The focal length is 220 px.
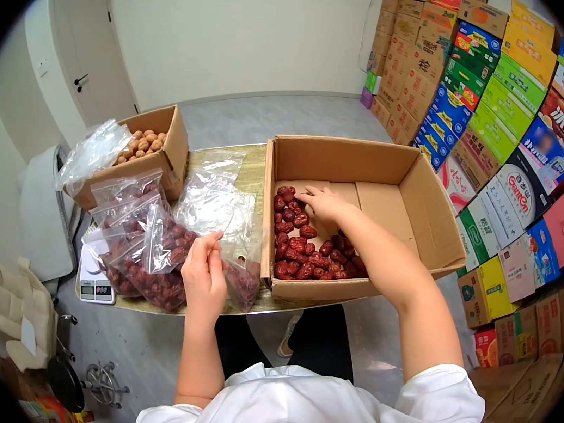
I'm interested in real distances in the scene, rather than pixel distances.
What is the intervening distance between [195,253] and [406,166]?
1.880ft

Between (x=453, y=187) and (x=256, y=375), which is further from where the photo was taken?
(x=453, y=187)

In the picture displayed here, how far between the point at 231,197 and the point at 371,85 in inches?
94.40

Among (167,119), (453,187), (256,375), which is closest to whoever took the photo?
(256,375)

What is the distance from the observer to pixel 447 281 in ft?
3.602

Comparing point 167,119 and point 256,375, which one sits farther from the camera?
point 167,119

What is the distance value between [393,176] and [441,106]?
50.70 inches

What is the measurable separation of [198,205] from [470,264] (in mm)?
1579

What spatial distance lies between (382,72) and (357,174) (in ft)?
7.259

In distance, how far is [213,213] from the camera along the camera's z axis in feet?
1.819

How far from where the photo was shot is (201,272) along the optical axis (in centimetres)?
26.3

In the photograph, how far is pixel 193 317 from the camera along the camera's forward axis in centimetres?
26.7

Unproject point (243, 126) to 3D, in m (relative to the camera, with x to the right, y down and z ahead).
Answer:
(-0.376, -0.812, 1.945)

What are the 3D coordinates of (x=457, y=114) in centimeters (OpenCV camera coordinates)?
(126.8, -71.5, 106.4)

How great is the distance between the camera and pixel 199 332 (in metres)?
0.264

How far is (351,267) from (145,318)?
121.8cm

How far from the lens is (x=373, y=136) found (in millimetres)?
1914

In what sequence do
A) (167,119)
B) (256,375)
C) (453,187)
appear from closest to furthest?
(256,375)
(167,119)
(453,187)

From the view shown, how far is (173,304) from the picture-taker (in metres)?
0.400

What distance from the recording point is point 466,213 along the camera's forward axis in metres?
1.084

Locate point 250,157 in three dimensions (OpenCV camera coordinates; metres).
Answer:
(-0.104, -0.177, 0.686)

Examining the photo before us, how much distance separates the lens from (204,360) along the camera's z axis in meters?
0.275
